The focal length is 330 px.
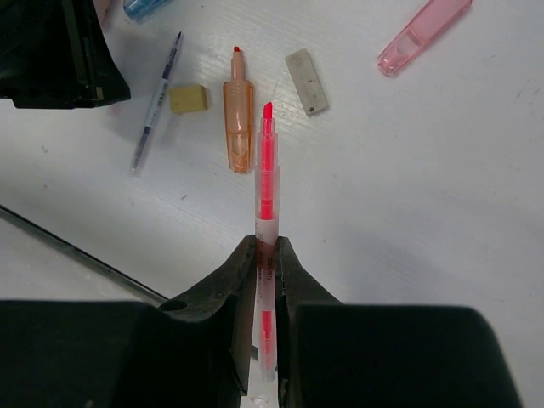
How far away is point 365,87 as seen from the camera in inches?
11.56

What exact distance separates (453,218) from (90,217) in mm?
365

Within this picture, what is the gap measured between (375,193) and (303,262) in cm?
9.5

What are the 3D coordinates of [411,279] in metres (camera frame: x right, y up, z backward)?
(0.125, -0.073, -0.313)

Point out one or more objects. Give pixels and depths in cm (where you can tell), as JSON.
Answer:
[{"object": "pink translucent marker", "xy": [422, 36], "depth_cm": 27.2}, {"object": "orange marker", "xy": [239, 123], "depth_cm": 30.3}, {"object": "red-pink highlighter", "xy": [268, 170], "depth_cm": 13.8}, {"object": "grey eraser", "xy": [306, 81], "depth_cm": 29.1}, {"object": "thin pen", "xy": [157, 102], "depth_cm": 32.5}, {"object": "dark cable", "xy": [77, 250]}]

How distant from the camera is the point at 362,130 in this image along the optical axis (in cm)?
29.9

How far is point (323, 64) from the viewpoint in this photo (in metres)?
0.296

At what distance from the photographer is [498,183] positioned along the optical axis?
0.288 meters

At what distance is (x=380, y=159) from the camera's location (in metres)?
0.301

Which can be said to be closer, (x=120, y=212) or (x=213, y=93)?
(x=213, y=93)

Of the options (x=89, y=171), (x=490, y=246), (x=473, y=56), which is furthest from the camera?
(x=89, y=171)

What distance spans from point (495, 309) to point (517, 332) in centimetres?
3.0

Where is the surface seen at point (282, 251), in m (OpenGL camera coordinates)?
(0.001, -0.018, -0.123)

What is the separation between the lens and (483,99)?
0.920 ft

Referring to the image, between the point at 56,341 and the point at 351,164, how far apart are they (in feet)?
0.954

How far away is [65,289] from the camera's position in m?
0.368

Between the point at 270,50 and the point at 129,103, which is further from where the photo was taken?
the point at 129,103

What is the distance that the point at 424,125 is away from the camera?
291 millimetres
